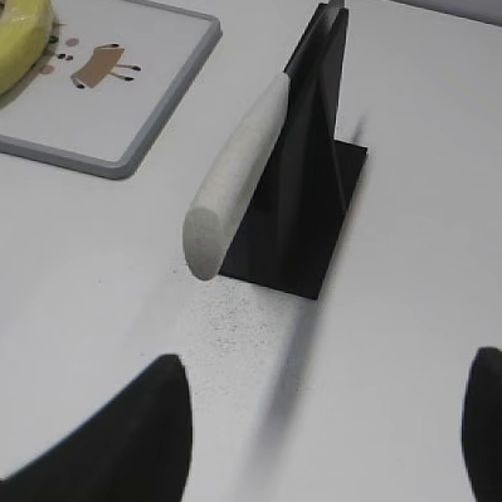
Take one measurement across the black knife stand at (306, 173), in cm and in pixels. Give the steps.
True size ≈ 16.7 cm
Endpoints: (269, 287), (343, 62)
Size in the image = √((343 − 269)² + (287 − 62)²) = 237 px
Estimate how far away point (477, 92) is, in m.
0.565
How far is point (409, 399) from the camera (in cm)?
37.5
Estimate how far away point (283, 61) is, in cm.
56.6
